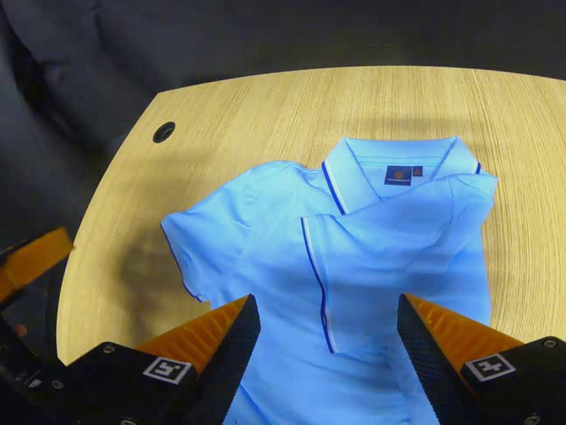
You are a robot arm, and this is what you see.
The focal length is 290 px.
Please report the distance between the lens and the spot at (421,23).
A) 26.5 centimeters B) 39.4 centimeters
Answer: A
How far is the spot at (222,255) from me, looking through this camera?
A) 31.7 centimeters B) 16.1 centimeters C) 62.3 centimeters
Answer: A
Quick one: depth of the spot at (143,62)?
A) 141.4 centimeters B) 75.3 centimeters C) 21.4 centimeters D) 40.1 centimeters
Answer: D
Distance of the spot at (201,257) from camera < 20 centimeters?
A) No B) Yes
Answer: A
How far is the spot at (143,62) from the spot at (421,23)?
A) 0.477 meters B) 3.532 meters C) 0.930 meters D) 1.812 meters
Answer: A
